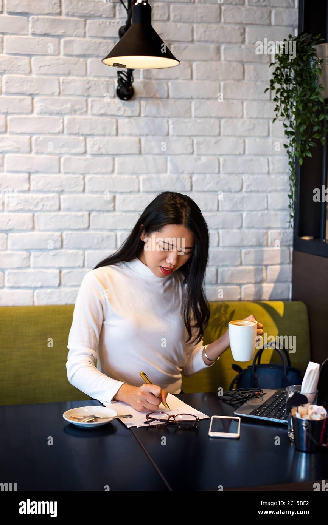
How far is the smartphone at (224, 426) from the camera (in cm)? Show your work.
Edges: (209, 427), (240, 427)
Real span parallel to the image plane ≈ 7.7 cm
Span in pixels = 240 - 209 = 31 px
Focal length ≈ 520 px
Depth = focal length · real span / span in pixels = 520 · 7.7 / 31 = 129.2 cm
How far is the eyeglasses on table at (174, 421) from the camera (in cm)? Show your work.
Edges: (145, 418), (198, 421)
Real span parallel to the image plane ≈ 13.3 cm
Span in pixels = √((198 - 145)² + (421 - 418)²) = 53 px
Depth = focal length · real span / span in pixels = 520 · 13.3 / 53 = 130.5 cm
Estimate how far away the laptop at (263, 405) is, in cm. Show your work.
Edges: (234, 412), (286, 414)
Real span parallel to the image plane ≈ 13.8 cm
Span in pixels = √((286 - 234)² + (414 - 412)²) = 52 px
Depth = focal length · real span / span in pixels = 520 · 13.8 / 52 = 138.0 cm
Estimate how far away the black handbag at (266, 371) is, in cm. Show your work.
Edges: (232, 380), (302, 379)
Real span parallel to the image plane ≈ 26.2 cm
Span in pixels = √((302 - 232)² + (380 - 379)²) = 70 px
Depth = focal length · real span / span in pixels = 520 · 26.2 / 70 = 194.6 cm
